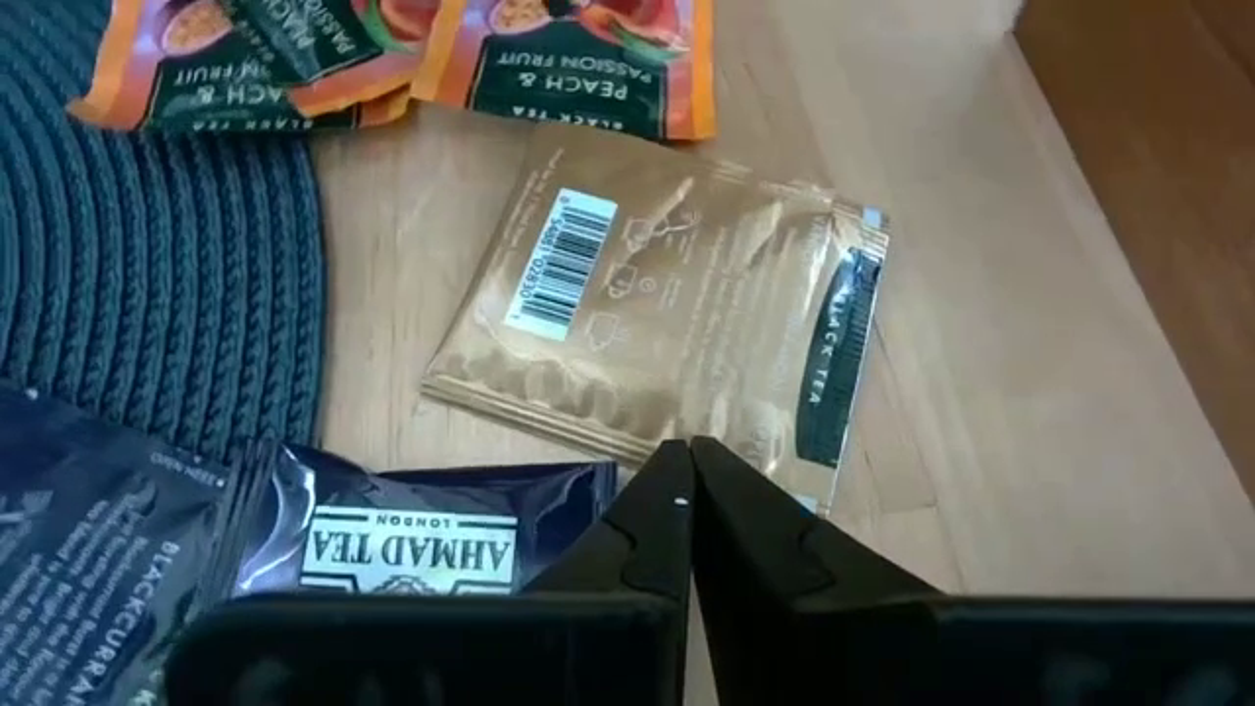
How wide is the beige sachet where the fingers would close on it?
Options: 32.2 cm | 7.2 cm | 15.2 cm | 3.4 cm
7.2 cm
